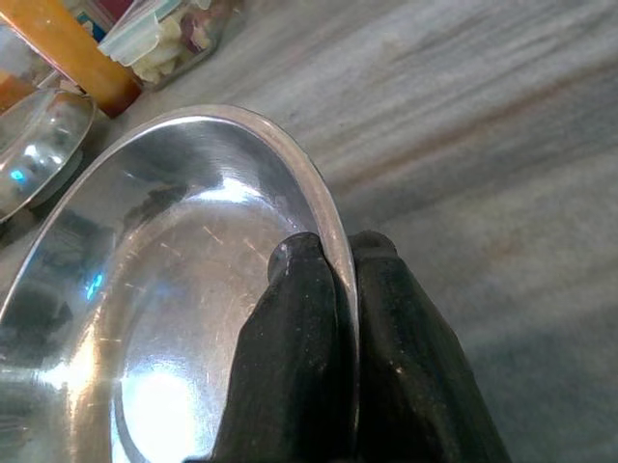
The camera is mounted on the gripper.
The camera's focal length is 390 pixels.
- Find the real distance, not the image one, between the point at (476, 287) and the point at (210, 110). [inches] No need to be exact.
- About 4 in.
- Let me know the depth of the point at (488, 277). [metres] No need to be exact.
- About 0.10 m.
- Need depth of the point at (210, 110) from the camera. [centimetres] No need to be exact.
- About 13 cm.
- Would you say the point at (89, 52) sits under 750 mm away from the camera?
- Yes.
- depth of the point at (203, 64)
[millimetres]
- About 323 mm.
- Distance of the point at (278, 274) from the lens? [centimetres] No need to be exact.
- About 8 cm.
